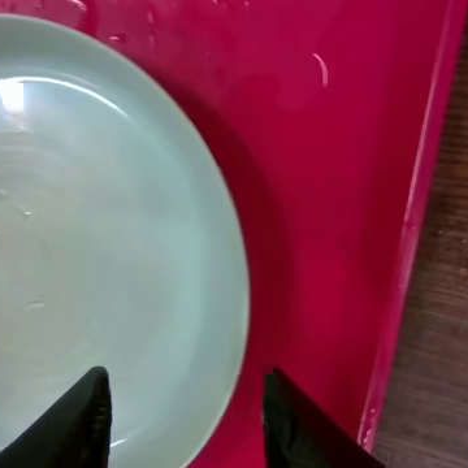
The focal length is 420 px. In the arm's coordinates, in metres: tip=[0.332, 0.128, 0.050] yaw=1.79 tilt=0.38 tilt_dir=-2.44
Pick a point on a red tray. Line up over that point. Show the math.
Red tray: at (307, 83)
Where the gripper would land: (214, 317)
Error right in the picture ≈ 0.029 m
Error up in the picture ≈ 0.081 m
Picture right, in the arm's axes = (cos(yaw), sin(yaw)) = (cos(1.79), sin(1.79)) = (-0.217, 0.976)
Picture up, in the arm's axes = (-sin(yaw), cos(yaw)) = (-0.976, -0.217)
Move = error right * picture right + error up * picture up = 0.029 * (-0.217, 0.976) + 0.081 * (-0.976, -0.217) = (-0.085, 0.011) m
Goal = tip + move = (0.332, 0.128) + (-0.085, 0.011) = (0.247, 0.139) m
Distance to move = sqrt((-0.085)^2 + 0.011^2) = 0.086 m
Lined up before moving (within 0.02 m)? 0.086 >= 0.02, so no
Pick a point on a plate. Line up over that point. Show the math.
Plate: at (14, 251)
Where the gripper would land: (214, 317)
Error right in the picture ≈ -0.082 m
Error up in the picture ≈ 0.019 m
Picture right, in the arm's axes = (cos(yaw), sin(yaw)) = (cos(1.79), sin(1.79)) = (-0.217, 0.976)
Picture up, in the arm's axes = (-sin(yaw), cos(yaw)) = (-0.976, -0.217)
Move = error right * picture right + error up * picture up = -0.082 * (-0.217, 0.976) + 0.019 * (-0.976, -0.217) = (-0.001, -0.084) m
Goal = tip + move = (0.332, 0.128) + (-0.001, -0.084) = (0.331, 0.044) m
Distance to move = sqrt((-0.001)^2 + (-0.084)^2) = 0.084 m
Lined up before moving (within 0.02 m)? 0.084 >= 0.02, so no
